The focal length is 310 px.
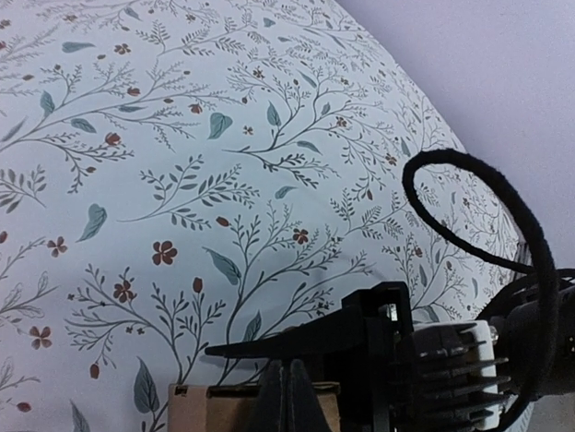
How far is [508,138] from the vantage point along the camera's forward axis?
49.1cm

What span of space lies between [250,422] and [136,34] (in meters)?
0.331

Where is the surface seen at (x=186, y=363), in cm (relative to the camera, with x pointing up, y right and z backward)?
(-8.6, -5.9, -16.3)

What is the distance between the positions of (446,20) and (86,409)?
2.417 feet

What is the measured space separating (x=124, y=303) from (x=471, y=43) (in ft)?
2.169

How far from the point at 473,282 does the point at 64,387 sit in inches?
16.25

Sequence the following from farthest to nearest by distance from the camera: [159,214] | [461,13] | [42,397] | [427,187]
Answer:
[461,13]
[427,187]
[159,214]
[42,397]

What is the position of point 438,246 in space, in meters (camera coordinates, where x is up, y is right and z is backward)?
(-0.036, 0.172, -0.330)

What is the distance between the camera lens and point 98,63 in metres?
0.219

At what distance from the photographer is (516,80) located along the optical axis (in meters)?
0.437

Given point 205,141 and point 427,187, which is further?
point 427,187

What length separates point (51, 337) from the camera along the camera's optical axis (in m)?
0.131

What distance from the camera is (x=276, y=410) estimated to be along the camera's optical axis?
0.213 feet

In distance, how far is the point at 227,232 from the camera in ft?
0.703

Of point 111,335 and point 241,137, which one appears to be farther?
point 241,137

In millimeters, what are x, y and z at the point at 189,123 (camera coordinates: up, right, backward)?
(75, -79, -239)

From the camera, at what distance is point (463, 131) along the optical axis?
1.805ft

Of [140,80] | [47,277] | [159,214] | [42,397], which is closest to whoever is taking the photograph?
[42,397]

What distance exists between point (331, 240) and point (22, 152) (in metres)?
0.246

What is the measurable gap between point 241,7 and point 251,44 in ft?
0.310

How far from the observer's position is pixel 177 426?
12.8 cm

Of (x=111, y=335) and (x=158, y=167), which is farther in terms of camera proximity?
(x=158, y=167)

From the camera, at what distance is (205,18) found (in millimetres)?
316
